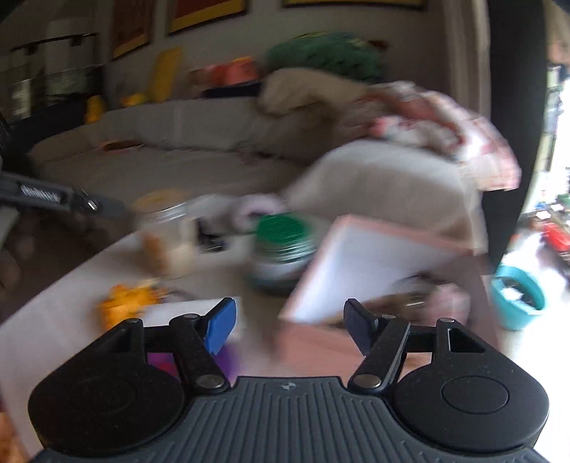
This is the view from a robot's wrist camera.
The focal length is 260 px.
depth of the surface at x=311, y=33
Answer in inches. About 34.6 inches.
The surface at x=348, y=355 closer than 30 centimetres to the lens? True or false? True.
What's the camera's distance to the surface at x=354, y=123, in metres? About 0.635 metres.
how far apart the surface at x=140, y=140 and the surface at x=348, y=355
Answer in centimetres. About 176.2 centimetres.
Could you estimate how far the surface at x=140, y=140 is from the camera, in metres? About 1.439 metres.
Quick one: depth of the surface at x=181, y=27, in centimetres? About 122.2 centimetres.
